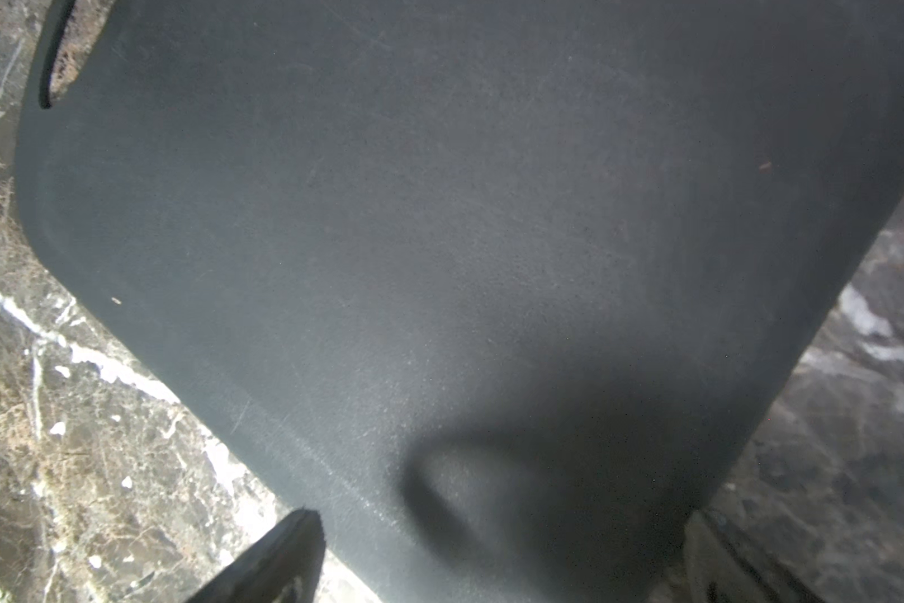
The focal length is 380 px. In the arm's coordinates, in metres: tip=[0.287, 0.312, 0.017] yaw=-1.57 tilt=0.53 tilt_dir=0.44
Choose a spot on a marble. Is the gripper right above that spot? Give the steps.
Marble: pixel (881, 484)
Going straight down, the gripper lands at: (507, 507)
Offset right in the image: about 0.088 m
Offset up in the image: about 0.013 m
Image right, in the arm's axes = (cos(yaw), sin(yaw)) = (cos(-1.57), sin(-1.57)) = (0.001, -1.000)
Image up, in the arm's axes = (-sin(yaw), cos(yaw)) = (1.000, 0.001)
Move = offset right * image right + offset up * image up = 0.088 * (0.001, -1.000) + 0.013 * (1.000, 0.001) = (0.013, -0.088) m
Goal = tip + move = (0.287, 0.312) + (0.013, -0.088) = (0.300, 0.224) m
Distance to move = sqrt(0.013^2 + (-0.088)^2) = 0.089 m
Lined up (within 0.02 m)? 0.089 >= 0.02, so no
